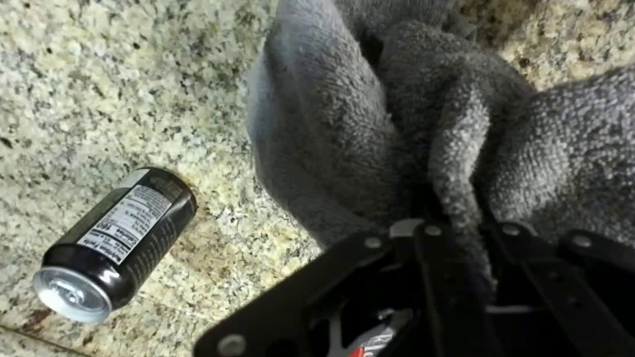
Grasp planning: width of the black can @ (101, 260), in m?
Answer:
0.064m
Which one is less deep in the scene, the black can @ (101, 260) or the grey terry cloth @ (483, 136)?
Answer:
The grey terry cloth
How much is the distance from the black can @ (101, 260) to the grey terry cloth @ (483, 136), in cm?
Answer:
27.9cm
